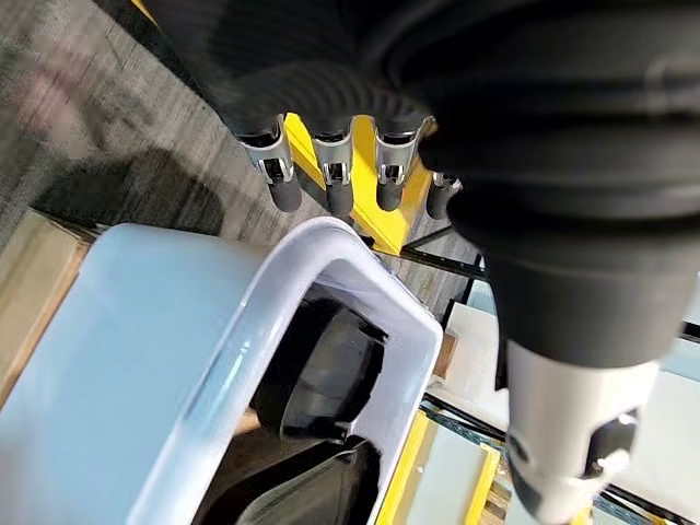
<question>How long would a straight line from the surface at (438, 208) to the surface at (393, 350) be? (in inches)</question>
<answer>15.6 inches</answer>
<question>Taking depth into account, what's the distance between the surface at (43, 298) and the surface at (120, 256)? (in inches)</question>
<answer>4.2 inches</answer>
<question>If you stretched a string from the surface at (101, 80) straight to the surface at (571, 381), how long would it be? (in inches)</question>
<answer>24.3 inches</answer>
